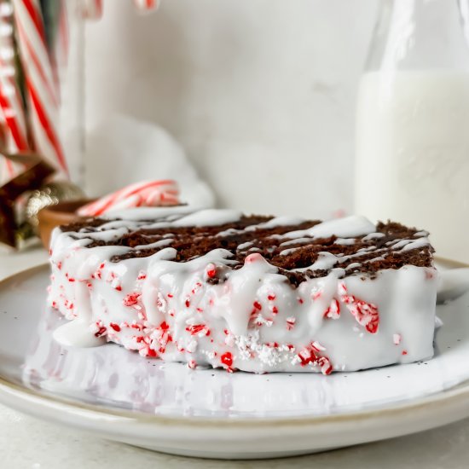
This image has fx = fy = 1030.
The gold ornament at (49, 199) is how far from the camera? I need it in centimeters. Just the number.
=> 43
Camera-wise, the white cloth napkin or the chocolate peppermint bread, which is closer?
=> chocolate peppermint bread
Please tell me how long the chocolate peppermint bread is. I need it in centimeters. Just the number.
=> 10
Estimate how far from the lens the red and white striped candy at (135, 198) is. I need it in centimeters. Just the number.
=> 40
